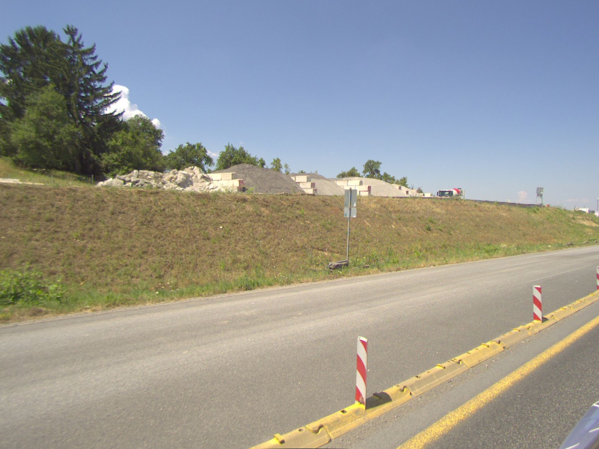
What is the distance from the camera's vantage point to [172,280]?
845 centimetres

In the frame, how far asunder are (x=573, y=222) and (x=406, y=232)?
35116mm

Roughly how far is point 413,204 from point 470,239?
4209 millimetres

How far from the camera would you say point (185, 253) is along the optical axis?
11595 millimetres

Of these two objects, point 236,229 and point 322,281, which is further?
point 236,229

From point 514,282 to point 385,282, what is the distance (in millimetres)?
3219

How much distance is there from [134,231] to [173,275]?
2.51 metres

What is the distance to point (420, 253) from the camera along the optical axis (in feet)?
56.0

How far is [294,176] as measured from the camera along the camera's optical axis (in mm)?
38603

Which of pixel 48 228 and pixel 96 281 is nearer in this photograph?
pixel 96 281

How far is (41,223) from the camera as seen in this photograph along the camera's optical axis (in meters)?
10.4

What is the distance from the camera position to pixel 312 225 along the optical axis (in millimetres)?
16396

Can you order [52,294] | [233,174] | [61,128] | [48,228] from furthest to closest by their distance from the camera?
[61,128] > [233,174] > [48,228] > [52,294]

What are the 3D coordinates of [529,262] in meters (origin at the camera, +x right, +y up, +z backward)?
(8.65, -1.39, -13.84)

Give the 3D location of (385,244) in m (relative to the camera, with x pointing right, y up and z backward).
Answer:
(4.11, -0.90, -17.59)

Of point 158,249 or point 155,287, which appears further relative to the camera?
point 158,249

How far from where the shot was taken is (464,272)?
11.1 m

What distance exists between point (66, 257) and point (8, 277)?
2.12m

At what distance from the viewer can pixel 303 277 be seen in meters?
10.3

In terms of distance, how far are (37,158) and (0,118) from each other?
808 centimetres

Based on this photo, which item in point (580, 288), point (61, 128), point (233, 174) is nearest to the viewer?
point (580, 288)

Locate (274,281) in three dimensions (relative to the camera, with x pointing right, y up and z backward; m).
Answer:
(-0.67, -1.47, -10.05)

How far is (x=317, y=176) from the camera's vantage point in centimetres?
4330
